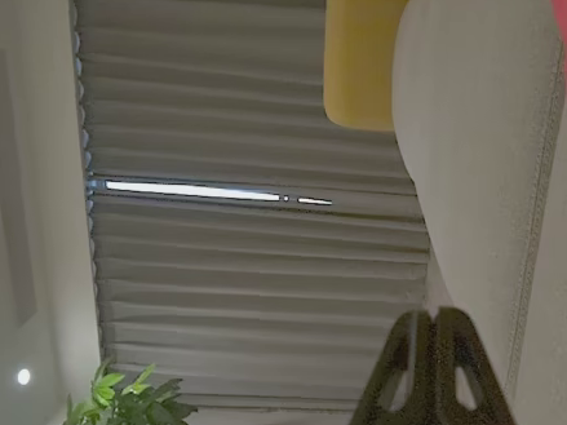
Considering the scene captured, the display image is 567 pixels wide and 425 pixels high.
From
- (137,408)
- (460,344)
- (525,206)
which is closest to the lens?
(460,344)

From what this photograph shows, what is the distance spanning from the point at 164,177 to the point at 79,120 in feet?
1.714

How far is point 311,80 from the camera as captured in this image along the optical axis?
12.037 feet

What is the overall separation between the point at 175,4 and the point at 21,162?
1209mm

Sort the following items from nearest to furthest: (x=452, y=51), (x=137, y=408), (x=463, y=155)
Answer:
(x=463, y=155), (x=452, y=51), (x=137, y=408)

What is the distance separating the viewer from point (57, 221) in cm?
403.6

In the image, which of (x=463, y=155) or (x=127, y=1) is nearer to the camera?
(x=463, y=155)

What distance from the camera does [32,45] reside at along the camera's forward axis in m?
3.777

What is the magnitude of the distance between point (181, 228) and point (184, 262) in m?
0.221

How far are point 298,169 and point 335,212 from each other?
1.066 feet

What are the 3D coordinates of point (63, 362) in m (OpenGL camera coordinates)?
(-1.353, -0.953, -4.299)

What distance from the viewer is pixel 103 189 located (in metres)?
4.011

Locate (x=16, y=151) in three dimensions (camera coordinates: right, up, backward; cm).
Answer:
(-140.0, 31.0, -384.1)

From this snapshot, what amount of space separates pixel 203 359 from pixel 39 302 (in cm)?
100.4

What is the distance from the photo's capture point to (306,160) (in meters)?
3.800

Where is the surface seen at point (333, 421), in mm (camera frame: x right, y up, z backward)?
(313, -1350, -4039)

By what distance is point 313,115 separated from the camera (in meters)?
3.718

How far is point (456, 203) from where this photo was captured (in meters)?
0.769

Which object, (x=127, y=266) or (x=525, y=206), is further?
(x=127, y=266)

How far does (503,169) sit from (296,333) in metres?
3.612

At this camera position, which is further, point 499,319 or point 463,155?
point 463,155

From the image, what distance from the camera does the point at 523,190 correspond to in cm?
56.5

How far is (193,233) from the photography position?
401.6 centimetres
